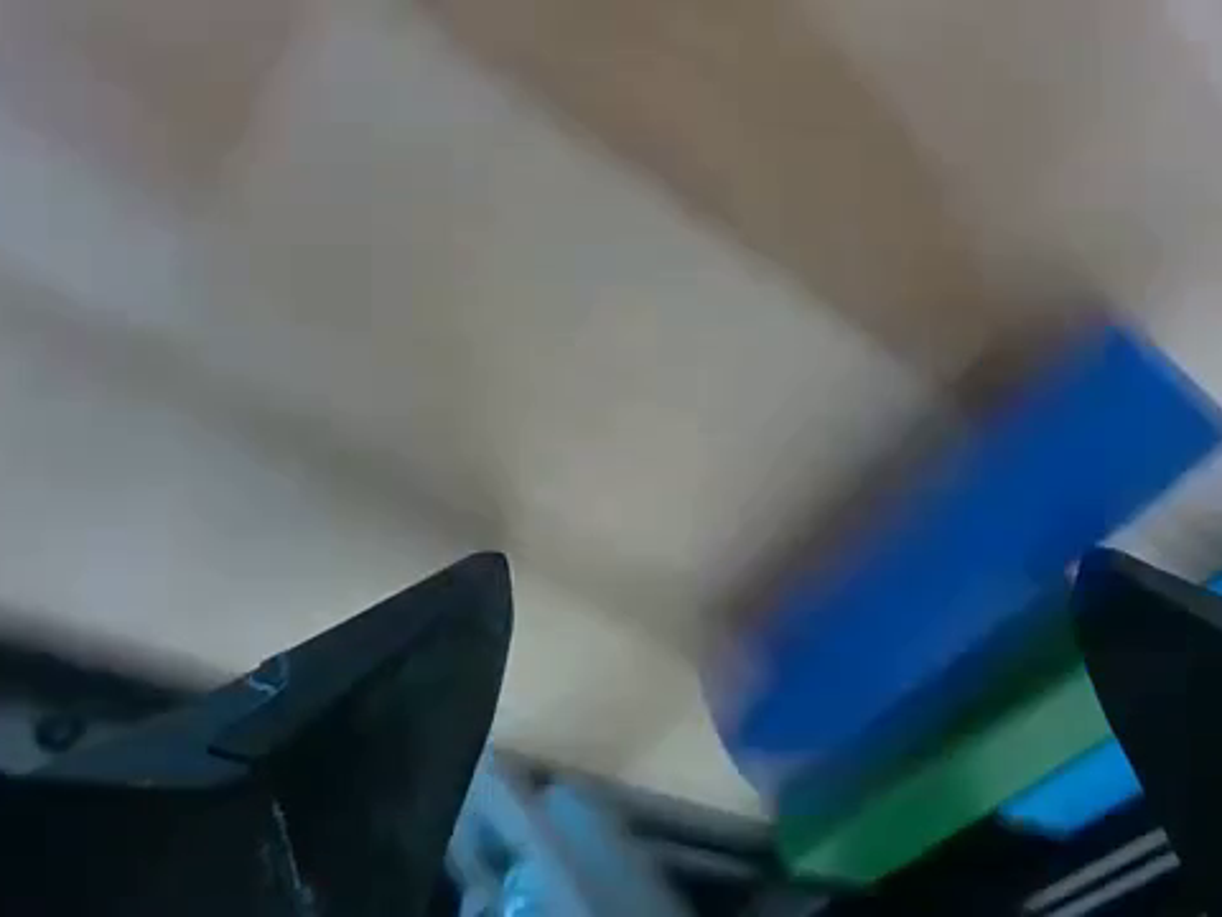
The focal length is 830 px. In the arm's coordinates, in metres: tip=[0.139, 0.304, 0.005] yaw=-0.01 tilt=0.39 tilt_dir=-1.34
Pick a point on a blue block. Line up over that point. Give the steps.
Blue block: at (968, 574)
Spot straight below the gripper: (797, 520)
Offset right in the image ~ 0.023 m
Offset up in the image ~ -0.005 m
Image right, in the arm's axes = (cos(yaw), sin(yaw)) = (cos(-0.01), sin(-0.01)) = (1.000, -0.010)
Image up, in the arm's axes = (-sin(yaw), cos(yaw)) = (0.010, 1.000)
Move = offset right * image right + offset up * image up = 0.023 * (1.000, -0.010) + (-0.005) * (0.010, 1.000) = (0.023, -0.005) m
Target = tip + move = (0.139, 0.304) + (0.023, -0.005) = (0.162, 0.299) m
Distance to move = sqrt(0.023**2 + (-0.005)**2) = 0.024 m
Lined up to begin with (within 0.02 m)? 0.024 >= 0.02, so no
